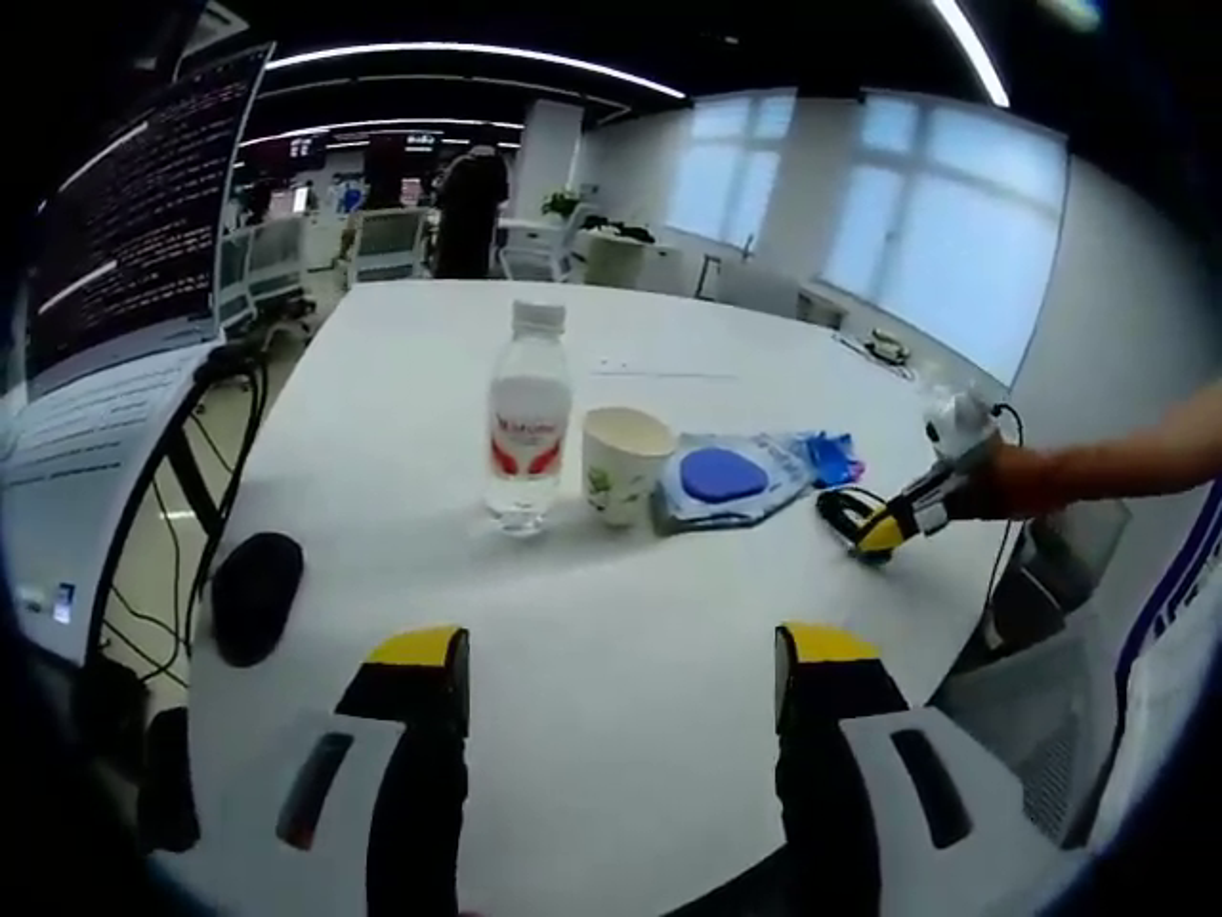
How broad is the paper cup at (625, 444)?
2.4 inches
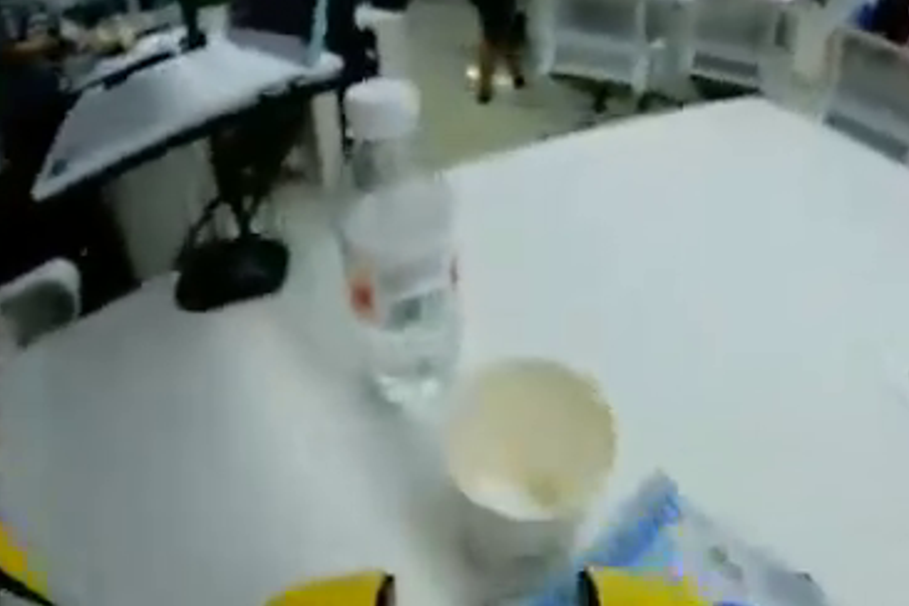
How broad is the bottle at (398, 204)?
2.0 inches
